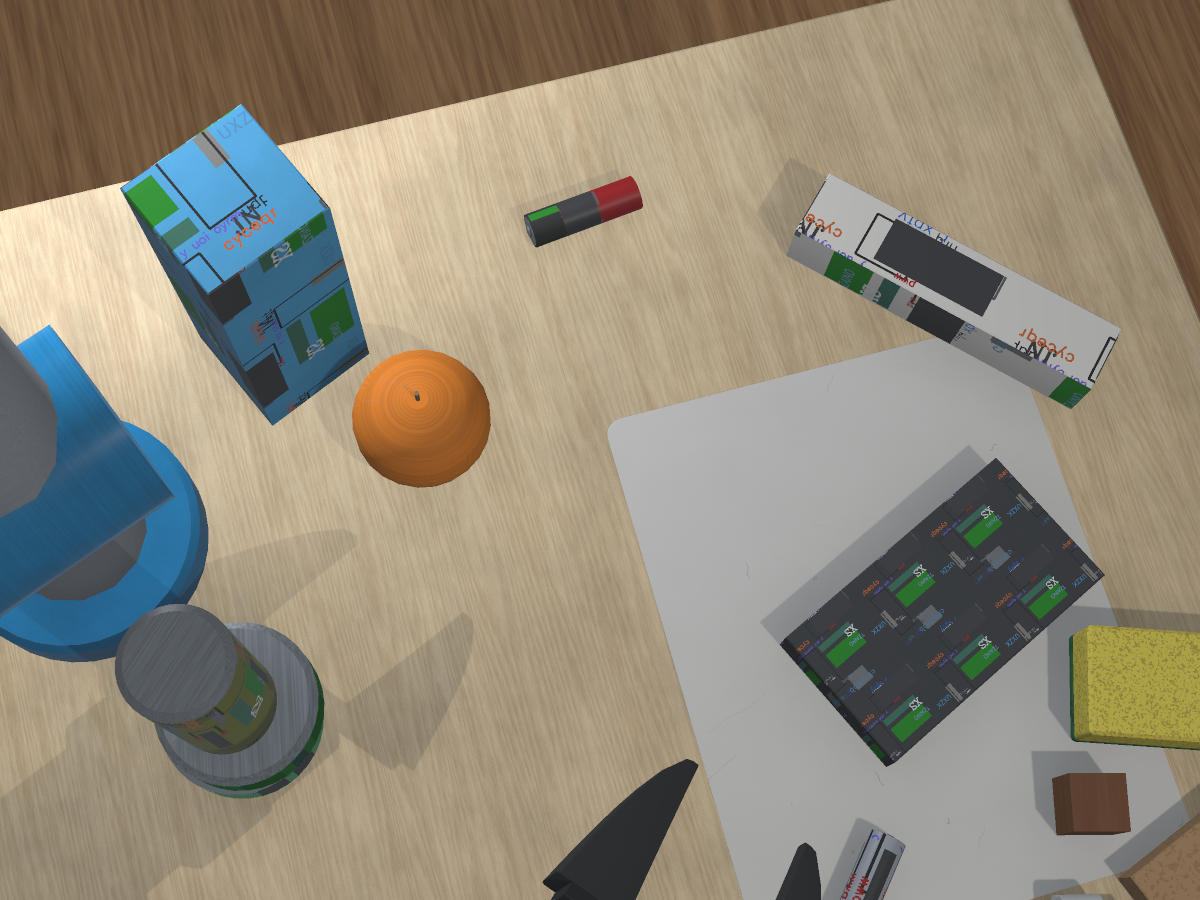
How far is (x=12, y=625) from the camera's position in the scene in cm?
90.3

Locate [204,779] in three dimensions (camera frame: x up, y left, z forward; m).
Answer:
(-0.168, 0.202, 0.853)

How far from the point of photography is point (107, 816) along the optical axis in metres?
0.911

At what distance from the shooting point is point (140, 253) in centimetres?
100.4

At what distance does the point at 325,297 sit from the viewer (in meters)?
0.878

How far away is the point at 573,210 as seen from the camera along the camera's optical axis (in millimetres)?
1001

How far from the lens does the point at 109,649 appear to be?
0.912m

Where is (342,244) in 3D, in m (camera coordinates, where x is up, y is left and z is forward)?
(0.124, 0.156, 1.011)

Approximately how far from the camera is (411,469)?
918 mm

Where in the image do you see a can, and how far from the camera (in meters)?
[195, 679], 0.731 meters

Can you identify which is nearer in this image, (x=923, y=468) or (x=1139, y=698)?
(x=1139, y=698)

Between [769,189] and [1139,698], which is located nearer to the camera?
[1139,698]

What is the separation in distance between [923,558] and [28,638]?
1.624 ft

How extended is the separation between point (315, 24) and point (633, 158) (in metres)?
0.907

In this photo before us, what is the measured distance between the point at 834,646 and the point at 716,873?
14.0 centimetres

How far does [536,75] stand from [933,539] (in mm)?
1022

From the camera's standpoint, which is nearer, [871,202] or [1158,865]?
[1158,865]

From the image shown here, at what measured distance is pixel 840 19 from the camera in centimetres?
106.9
